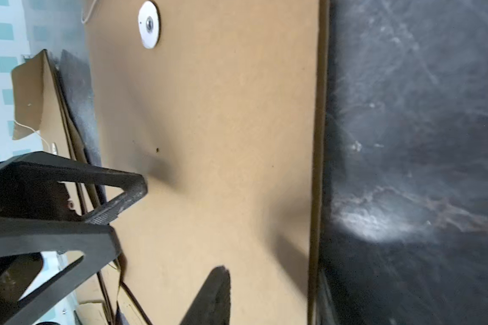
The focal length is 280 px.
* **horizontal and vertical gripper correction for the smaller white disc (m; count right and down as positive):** (-0.069, -0.071)
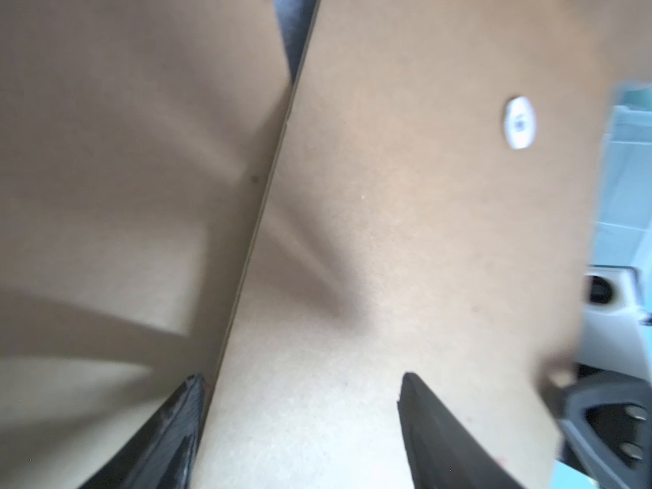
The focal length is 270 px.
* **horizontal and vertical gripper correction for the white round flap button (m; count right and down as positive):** (+0.131, -0.075)
